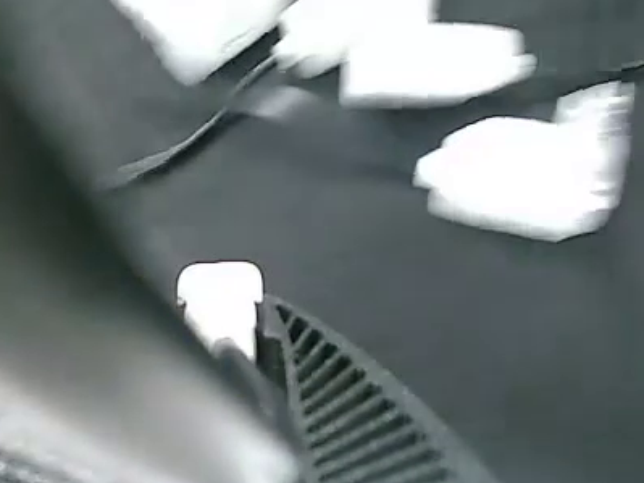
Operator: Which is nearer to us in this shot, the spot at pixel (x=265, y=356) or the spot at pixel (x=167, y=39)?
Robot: the spot at pixel (x=265, y=356)
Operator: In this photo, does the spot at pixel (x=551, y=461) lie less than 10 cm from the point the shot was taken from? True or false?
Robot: false
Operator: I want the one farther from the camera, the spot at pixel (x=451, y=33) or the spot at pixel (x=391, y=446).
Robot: the spot at pixel (x=451, y=33)
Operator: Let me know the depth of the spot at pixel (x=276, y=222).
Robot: 26.5 cm
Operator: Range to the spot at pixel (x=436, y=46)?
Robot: 28.6 cm
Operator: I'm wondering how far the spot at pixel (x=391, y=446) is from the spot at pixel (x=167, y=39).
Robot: 24.3 cm
